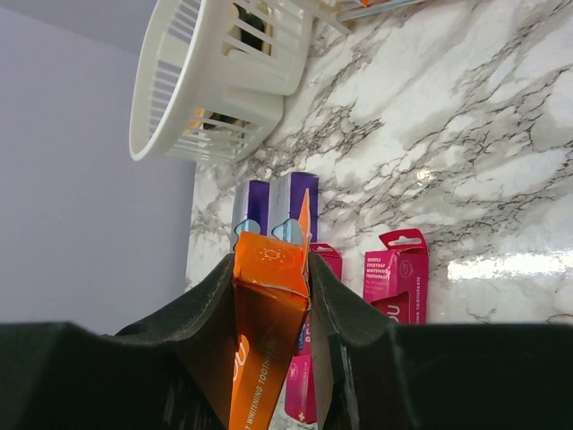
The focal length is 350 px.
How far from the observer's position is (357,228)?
0.36 metres

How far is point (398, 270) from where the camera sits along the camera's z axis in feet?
0.88

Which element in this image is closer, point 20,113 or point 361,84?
point 361,84

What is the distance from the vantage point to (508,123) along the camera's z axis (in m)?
0.25

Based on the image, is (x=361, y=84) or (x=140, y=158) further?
(x=140, y=158)

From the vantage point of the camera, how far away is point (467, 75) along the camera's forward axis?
0.28 metres

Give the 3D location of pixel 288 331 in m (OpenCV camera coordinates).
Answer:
(0.000, 0.040, 0.122)

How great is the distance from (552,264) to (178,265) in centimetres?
71.4

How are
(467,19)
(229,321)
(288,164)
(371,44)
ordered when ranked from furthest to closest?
1. (288,164)
2. (371,44)
3. (467,19)
4. (229,321)

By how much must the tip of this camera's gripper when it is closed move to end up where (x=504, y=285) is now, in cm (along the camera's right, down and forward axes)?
(15.2, 2.6, 8.6)

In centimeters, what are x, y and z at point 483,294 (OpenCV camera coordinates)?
(13.7, 5.4, 24.6)

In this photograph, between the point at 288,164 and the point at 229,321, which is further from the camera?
the point at 288,164

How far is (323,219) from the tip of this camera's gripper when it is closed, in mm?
260

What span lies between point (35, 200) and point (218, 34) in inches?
20.28

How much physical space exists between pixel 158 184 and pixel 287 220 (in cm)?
50.5

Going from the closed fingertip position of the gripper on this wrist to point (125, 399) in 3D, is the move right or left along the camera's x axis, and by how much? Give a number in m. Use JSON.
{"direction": "left", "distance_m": 0.016}

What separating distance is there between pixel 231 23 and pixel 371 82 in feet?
0.65

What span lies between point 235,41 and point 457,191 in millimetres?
300

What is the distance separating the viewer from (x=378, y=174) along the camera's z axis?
346 mm

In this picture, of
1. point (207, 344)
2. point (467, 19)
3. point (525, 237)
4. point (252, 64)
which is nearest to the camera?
point (207, 344)

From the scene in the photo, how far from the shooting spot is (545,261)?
0.713 feet

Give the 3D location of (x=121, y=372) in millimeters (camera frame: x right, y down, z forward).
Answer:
(-22, 20, 45)

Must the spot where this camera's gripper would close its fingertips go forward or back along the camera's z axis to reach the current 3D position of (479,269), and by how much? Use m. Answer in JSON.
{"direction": "forward", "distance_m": 0.102}

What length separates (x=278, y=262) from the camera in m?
0.13

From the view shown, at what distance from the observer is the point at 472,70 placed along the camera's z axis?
0.28 meters

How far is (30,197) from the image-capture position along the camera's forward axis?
2.157 ft

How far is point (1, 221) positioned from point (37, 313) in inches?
7.04
